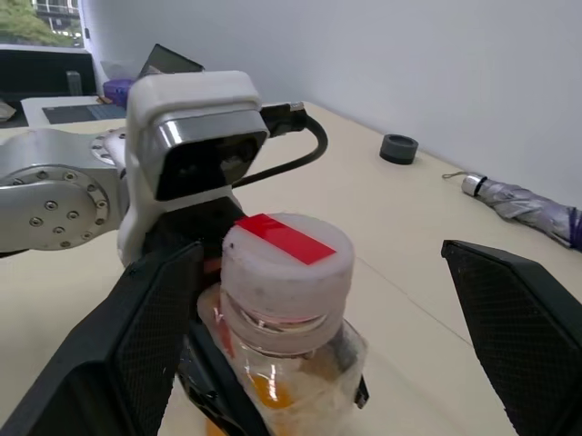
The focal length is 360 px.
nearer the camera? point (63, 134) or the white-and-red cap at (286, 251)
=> the white-and-red cap at (286, 251)
